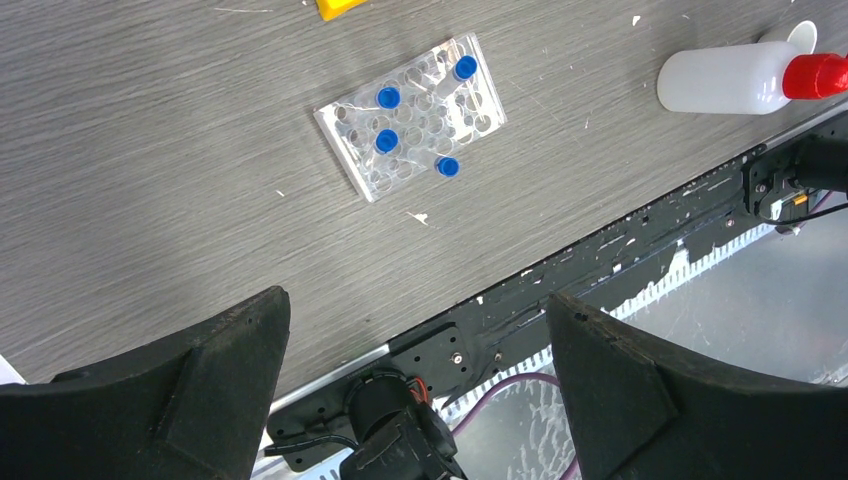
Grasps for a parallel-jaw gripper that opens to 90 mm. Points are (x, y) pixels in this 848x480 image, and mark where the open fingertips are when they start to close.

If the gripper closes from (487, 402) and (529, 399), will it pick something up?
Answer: No

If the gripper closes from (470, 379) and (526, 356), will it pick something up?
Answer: Yes

